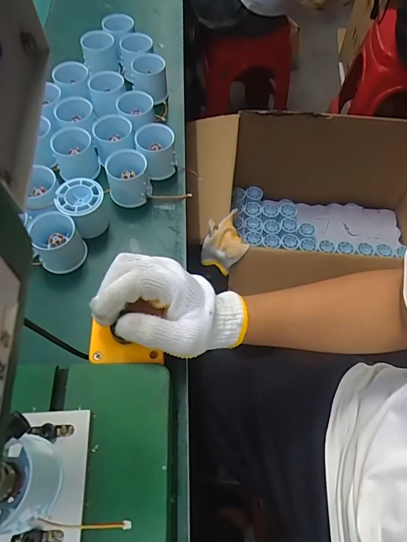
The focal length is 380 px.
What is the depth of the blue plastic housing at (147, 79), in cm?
59.0
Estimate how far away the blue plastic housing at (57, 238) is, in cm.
44.5
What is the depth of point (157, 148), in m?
0.49
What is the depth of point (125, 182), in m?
0.47
